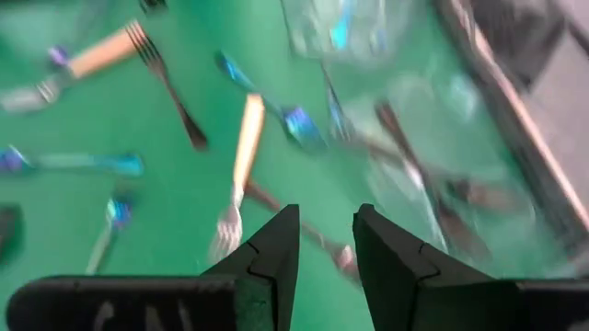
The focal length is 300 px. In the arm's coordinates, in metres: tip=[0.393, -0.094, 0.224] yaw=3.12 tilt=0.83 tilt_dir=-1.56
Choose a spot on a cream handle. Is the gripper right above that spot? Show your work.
Cream handle: at (252, 122)
Spot straight below the gripper: (316, 281)
Error right in the picture ~ -0.077 m
Error up in the picture ~ 0.186 m
Picture right, in the arm's axes = (cos(yaw), sin(yaw)) = (cos(3.12), sin(3.12)) = (-1.000, 0.022)
Picture up, in the arm's axes = (-sin(yaw), cos(yaw)) = (-0.022, -1.000)
Move = error right * picture right + error up * picture up = -0.077 * (-1.000, 0.022) + 0.186 * (-0.022, -1.000) = (0.073, -0.188) m
Target = tip + move = (0.393, -0.094) + (0.073, -0.188) = (0.466, -0.282) m
Length of the move = sqrt(0.073**2 + (-0.188)**2) = 0.202 m
Lined up (within 0.02 m)? 0.202 >= 0.02, so no
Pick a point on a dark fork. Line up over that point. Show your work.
Dark fork: at (148, 51)
Spot straight below the gripper: (316, 281)
Error right in the picture ~ -0.237 m
Error up in the picture ~ 0.308 m
Picture right, in the arm's axes = (cos(yaw), sin(yaw)) = (cos(3.12), sin(3.12)) = (-1.000, 0.022)
Picture up, in the arm's axes = (-sin(yaw), cos(yaw)) = (-0.022, -1.000)
Move = error right * picture right + error up * picture up = -0.237 * (-1.000, 0.022) + 0.308 * (-0.022, -1.000) = (0.230, -0.313) m
Target = tip + move = (0.393, -0.094) + (0.230, -0.313) = (0.623, -0.407) m
Length of the move = sqrt(0.230**2 + (-0.313)**2) = 0.388 m
Lined up already (within 0.02 m)? 0.388 >= 0.02, so no
